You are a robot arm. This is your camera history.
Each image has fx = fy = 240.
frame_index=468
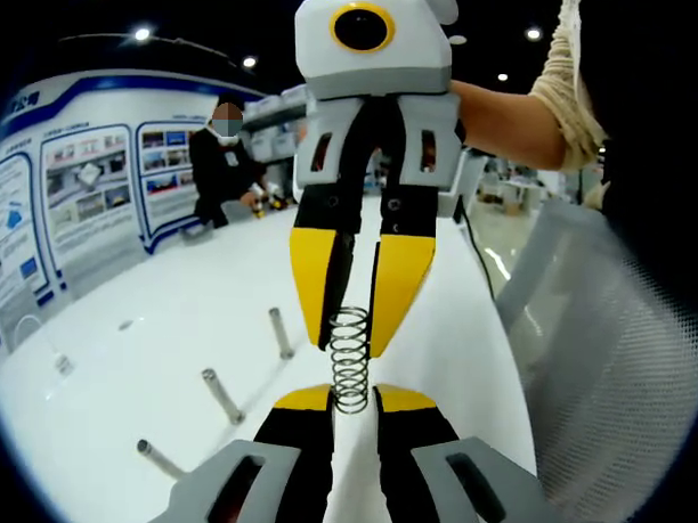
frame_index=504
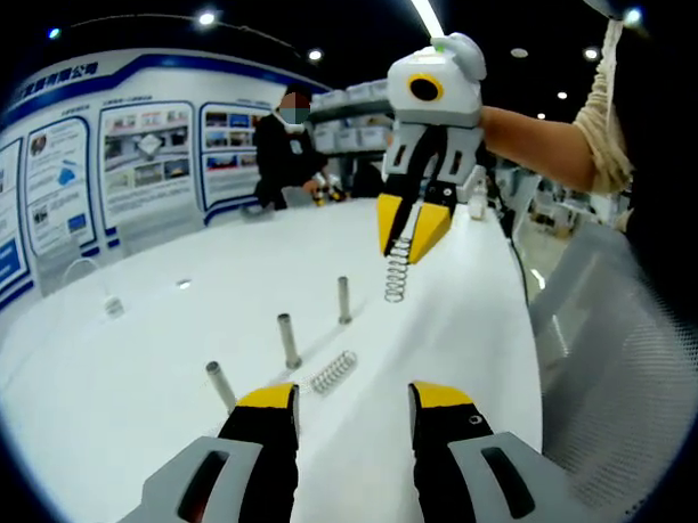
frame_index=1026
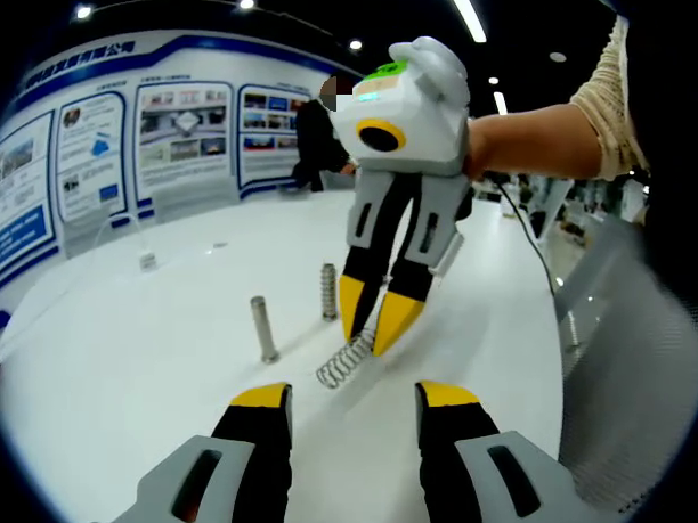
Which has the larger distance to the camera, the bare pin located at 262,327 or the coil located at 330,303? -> The coil.
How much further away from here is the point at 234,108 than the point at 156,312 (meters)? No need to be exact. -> 1.50 meters.
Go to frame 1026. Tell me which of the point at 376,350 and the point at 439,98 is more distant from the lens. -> The point at 376,350.
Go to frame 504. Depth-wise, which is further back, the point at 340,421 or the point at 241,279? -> The point at 241,279.
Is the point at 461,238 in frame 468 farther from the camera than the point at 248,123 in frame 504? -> No.
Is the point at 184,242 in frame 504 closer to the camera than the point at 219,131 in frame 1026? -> Yes.
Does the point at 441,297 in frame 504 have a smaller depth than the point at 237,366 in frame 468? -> No.
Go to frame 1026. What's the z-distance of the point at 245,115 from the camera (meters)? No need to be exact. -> 1.85 meters.
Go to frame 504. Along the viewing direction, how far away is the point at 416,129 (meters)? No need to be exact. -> 0.19 meters.
